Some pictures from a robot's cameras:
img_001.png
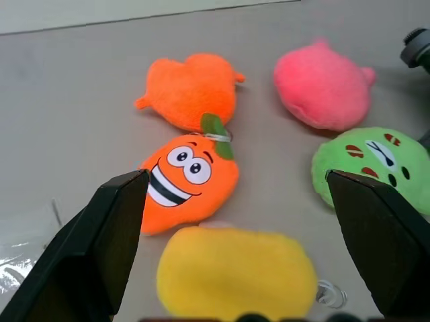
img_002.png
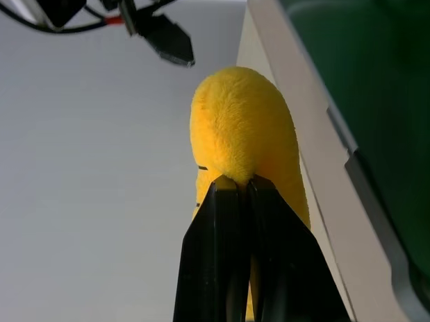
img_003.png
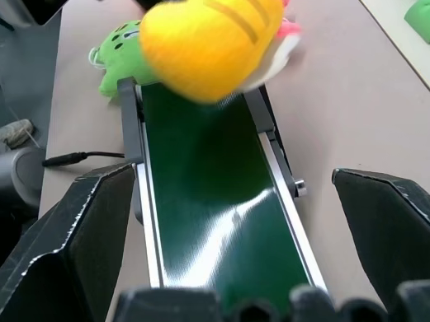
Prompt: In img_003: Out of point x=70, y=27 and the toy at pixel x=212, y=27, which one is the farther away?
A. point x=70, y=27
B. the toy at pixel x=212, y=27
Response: A

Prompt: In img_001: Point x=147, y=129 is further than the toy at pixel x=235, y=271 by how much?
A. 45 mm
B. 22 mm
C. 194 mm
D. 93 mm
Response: D

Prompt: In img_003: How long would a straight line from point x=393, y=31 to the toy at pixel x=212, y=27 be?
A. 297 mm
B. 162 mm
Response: A

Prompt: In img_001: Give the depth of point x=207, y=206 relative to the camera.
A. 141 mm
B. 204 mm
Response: B

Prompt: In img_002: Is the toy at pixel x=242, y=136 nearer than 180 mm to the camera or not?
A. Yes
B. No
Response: A

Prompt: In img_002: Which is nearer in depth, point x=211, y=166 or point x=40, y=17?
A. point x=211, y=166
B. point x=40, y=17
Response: A

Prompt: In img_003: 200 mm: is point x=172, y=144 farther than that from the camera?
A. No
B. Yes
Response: B

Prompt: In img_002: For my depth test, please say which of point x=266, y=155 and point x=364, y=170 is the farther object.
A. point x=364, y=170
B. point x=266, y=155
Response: A

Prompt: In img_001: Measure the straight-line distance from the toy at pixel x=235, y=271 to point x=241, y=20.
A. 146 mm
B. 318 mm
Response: B

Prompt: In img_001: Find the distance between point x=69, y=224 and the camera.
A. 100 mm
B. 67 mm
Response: B

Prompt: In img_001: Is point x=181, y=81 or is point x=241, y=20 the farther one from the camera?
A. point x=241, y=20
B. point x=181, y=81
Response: A

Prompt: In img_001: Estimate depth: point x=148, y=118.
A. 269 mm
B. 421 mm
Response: A

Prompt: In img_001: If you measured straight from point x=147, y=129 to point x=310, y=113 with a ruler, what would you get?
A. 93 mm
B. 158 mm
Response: B

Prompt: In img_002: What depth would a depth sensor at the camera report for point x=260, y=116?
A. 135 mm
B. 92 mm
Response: B

